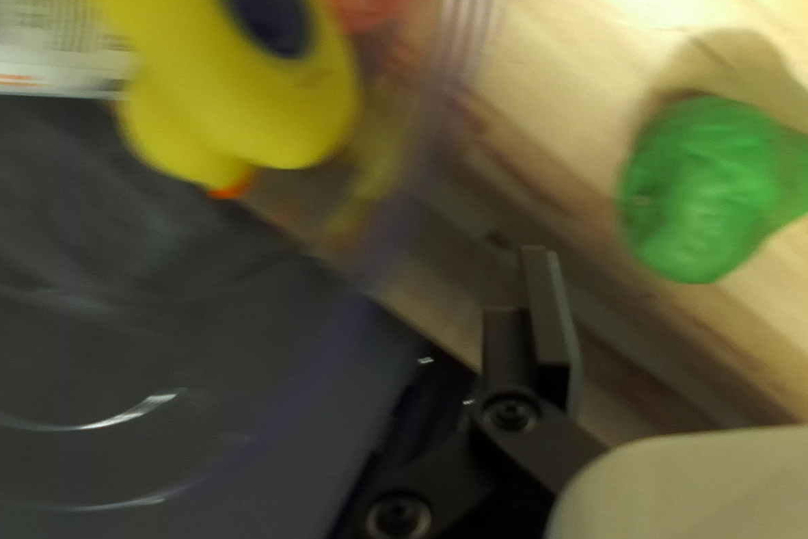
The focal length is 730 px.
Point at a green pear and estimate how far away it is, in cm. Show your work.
Pixel: (716, 190)
Edges: (678, 282), (762, 111)
Size in the image = √((762 − 678)² + (282 − 111)²) = 191 px
True size ≈ 7.1 cm
Distance from the camera = focal length × true size / size in the image = 730 × 7.1 / 191 = 27.1 cm
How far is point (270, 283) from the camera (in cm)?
43.5
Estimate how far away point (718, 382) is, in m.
0.407
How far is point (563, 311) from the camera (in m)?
0.122
